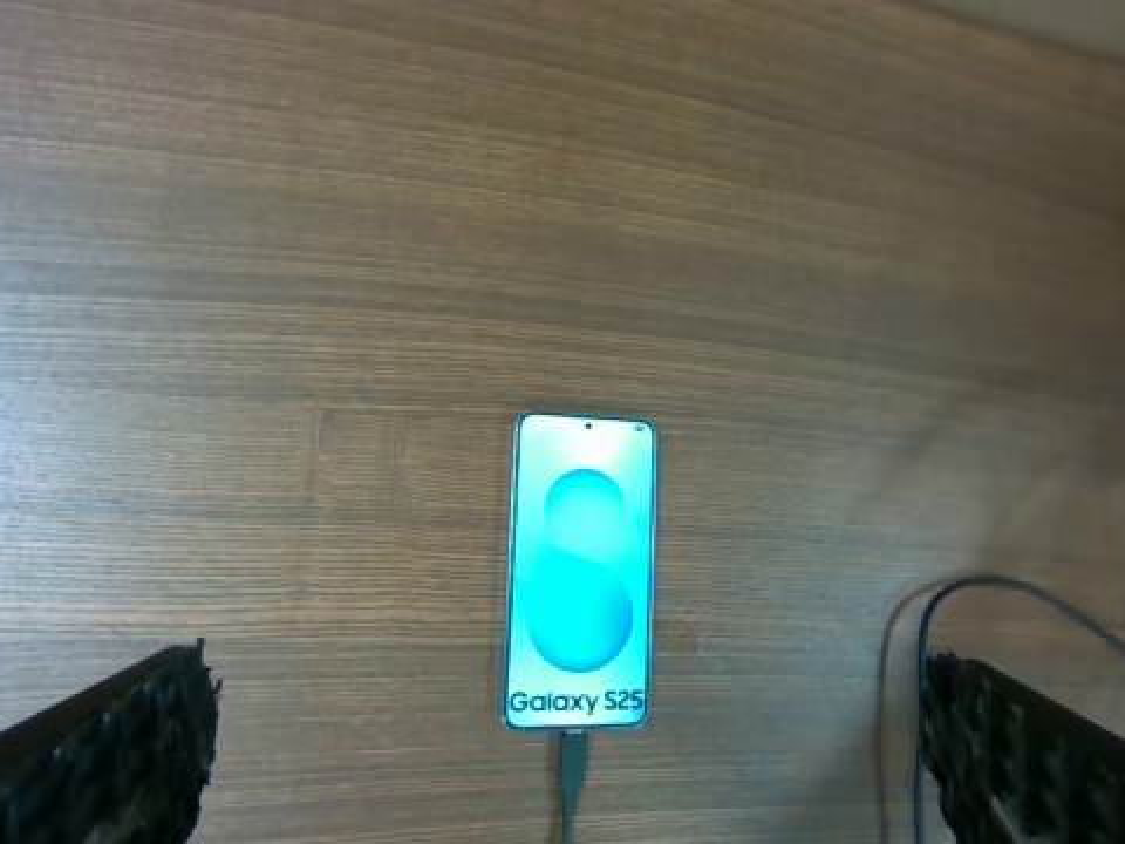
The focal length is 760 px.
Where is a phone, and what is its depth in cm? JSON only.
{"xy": [577, 648], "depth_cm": 35.5}
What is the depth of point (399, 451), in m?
0.35
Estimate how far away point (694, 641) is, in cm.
38.0
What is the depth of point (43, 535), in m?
0.31
